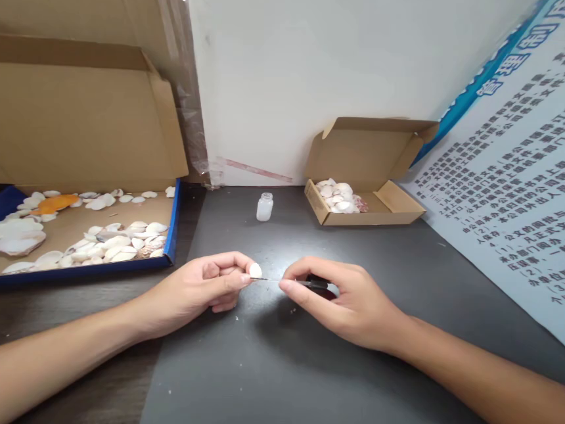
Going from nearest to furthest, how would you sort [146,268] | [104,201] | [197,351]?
1. [197,351]
2. [146,268]
3. [104,201]

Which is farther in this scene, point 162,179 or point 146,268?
point 162,179

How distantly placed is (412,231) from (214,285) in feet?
1.19

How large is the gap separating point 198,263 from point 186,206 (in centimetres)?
19.7

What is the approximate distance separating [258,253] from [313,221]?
0.422 ft

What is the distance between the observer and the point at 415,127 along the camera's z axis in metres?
0.34

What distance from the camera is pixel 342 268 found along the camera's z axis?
0.19m

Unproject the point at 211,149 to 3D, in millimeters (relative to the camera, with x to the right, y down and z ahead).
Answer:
(-123, -142, 339)

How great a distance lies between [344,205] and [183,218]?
26.3 centimetres

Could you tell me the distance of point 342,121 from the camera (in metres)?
0.31

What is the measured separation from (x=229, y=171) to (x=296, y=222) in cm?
18.0

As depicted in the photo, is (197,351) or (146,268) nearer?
(197,351)

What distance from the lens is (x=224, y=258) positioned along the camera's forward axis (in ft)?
0.70

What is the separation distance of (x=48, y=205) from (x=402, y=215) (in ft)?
1.95

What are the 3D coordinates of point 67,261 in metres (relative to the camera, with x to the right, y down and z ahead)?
(-0.265, 0.081, 0.228)

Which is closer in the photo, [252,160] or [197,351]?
[197,351]

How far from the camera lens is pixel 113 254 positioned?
229 mm

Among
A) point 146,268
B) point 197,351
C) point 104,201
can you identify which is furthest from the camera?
point 104,201

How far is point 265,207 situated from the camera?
328 millimetres

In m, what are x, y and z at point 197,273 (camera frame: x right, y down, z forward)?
(-0.082, 0.078, 0.192)

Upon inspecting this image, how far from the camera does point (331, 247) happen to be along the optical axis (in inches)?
13.10

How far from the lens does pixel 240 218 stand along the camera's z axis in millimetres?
353

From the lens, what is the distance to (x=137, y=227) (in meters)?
0.29
